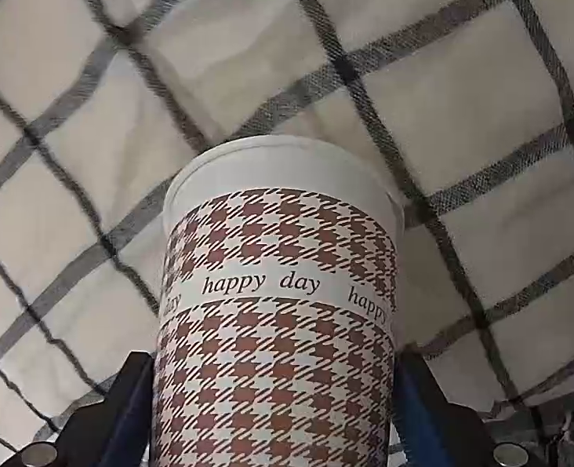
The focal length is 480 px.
1. In this picture, how far from the camera is the surface at (481, 12)? A rough figure will do.
5 inches.
2. Hey, which is nearer the camera, the surface at (539, 267) or the surface at (550, 82)?
Looks like the surface at (550, 82).
3. What depth does the camera see the surface at (239, 38) at? A rough figure will do.
5 inches or so.
4. farther from camera: the surface at (534, 317) or the surface at (314, 358)?
The surface at (534, 317) is deeper.
5. Compute the norm of the vector from the surface at (550, 82) to the surface at (239, 38). A rough figure will do.
Close to 4 inches.
6. Give me the depth of the surface at (207, 374). A rough figure will do.
Around 4 inches.
